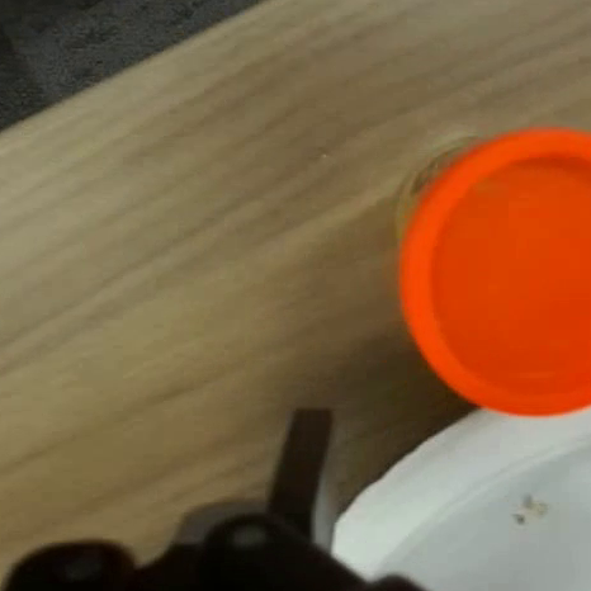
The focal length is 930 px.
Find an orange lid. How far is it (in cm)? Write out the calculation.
Location: (544, 244)
Endpoints: (545, 129), (545, 414)
Size in pixels = 414 - 129 = 285 px
True size: about 5.0 cm
Distance from the camera = focal length * true size / size in pixels = 930 * 5.0 / 285 = 16.3 cm
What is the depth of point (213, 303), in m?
0.21
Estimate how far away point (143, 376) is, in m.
0.21
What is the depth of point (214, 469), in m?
0.22
